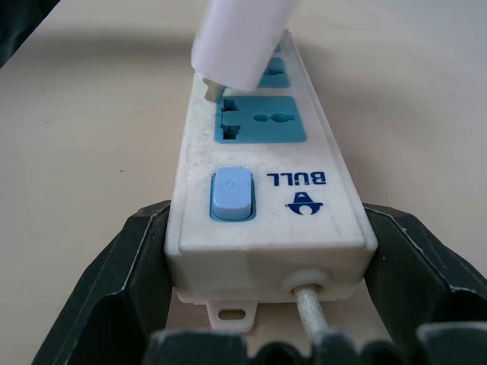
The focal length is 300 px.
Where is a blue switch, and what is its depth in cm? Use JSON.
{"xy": [230, 195], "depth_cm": 7.9}
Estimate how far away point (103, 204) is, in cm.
13.1
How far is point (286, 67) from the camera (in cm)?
14.5
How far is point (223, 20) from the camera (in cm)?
8.0
